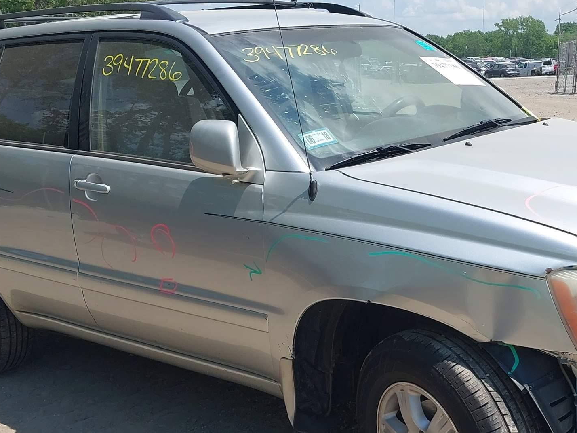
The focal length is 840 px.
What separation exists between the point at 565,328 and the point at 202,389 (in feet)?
8.82

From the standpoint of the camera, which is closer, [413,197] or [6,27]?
[413,197]

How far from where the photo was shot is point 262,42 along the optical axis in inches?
150

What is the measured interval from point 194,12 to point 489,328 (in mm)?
2254

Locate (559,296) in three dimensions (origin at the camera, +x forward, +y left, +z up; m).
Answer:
(2.51, -0.83, -0.24)

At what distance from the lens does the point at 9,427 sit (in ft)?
14.9

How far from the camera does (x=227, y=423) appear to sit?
431cm

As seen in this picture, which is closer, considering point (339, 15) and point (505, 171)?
point (505, 171)

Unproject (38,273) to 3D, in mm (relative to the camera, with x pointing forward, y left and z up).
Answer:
(4502, 1296, -299)

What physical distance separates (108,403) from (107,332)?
612 mm

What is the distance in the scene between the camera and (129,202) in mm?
3873

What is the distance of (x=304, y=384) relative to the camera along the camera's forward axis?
11.1 ft

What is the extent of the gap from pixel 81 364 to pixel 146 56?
2232 millimetres

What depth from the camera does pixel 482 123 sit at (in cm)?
395

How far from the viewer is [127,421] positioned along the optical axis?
4.45m

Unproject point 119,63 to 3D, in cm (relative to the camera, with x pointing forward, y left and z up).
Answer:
(413, 79, 72)

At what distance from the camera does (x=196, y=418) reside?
4.39 meters

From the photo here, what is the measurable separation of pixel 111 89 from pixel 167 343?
1.23 metres

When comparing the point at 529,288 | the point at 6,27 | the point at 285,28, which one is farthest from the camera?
the point at 6,27

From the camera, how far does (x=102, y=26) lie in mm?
4252

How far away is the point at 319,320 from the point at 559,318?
3.45 ft

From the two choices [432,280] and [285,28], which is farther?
[285,28]

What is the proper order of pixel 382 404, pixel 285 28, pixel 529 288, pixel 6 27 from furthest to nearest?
pixel 6 27
pixel 285 28
pixel 382 404
pixel 529 288
